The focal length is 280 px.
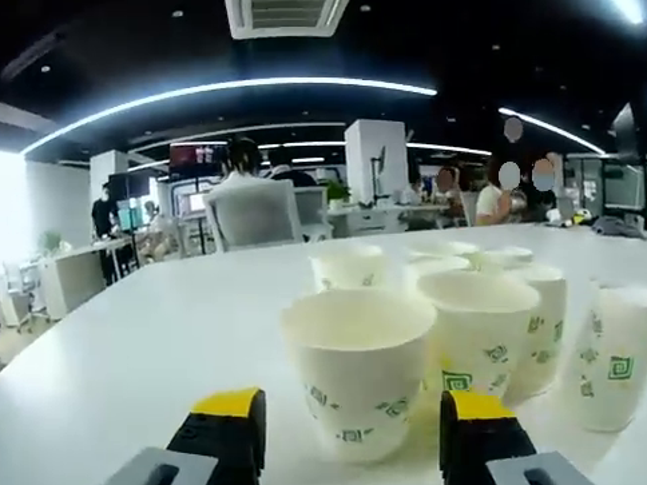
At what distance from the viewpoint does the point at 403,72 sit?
313.6cm

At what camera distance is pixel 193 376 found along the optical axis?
0.707 feet

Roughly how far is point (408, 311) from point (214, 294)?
410 mm

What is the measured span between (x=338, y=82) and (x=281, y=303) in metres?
3.721

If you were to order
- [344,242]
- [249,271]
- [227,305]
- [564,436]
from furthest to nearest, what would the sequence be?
[344,242]
[249,271]
[227,305]
[564,436]

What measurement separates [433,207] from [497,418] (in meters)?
3.171

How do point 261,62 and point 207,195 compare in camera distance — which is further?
point 261,62

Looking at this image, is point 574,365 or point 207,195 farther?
point 207,195

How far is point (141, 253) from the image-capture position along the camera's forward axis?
343.3 centimetres

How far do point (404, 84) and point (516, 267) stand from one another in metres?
4.043

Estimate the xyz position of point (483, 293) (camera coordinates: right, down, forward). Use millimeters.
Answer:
(93, 29, 145)

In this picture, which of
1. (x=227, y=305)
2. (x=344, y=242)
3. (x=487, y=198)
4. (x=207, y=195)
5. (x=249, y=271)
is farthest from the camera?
(x=487, y=198)

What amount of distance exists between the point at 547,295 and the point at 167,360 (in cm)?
33.0

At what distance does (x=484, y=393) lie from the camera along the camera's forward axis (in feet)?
0.369

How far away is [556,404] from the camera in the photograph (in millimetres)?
114

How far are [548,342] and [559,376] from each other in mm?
49

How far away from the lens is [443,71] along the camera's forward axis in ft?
9.621

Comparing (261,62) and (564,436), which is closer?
(564,436)

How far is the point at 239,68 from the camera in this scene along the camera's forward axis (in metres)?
2.979

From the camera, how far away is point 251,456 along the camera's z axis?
0.209 ft

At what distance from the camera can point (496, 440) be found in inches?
2.19

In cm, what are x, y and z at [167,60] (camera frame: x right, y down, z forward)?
(-191.6, -217.3, 247.2)

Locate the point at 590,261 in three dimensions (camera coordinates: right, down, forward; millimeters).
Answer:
(584, 27, 416)
